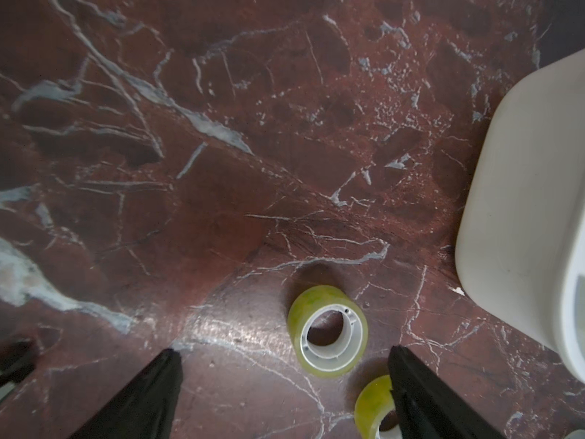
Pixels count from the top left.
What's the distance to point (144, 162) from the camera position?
It's roughly 11.6 centimetres from the lens.
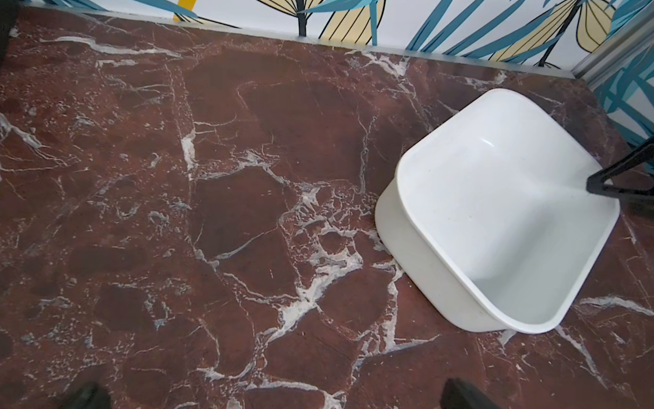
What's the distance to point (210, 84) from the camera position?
It's roughly 35.0 centimetres from the lens.
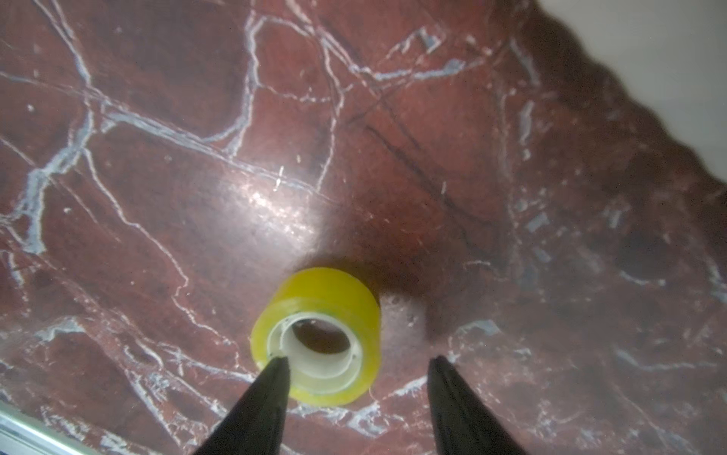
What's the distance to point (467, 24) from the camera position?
It's roughly 7.0 centimetres from the lens.
